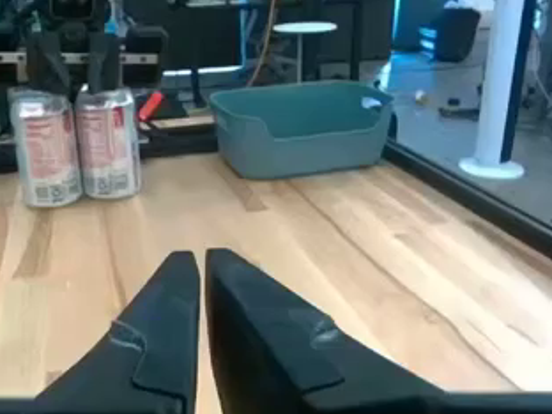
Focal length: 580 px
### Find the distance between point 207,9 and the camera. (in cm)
395.2 cm.

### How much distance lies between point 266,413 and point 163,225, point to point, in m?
0.503 m.

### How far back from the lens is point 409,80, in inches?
194.4 in.

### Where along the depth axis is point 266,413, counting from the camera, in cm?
7.2 cm.

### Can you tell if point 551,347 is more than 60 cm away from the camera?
No.

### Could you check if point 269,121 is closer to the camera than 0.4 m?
No.

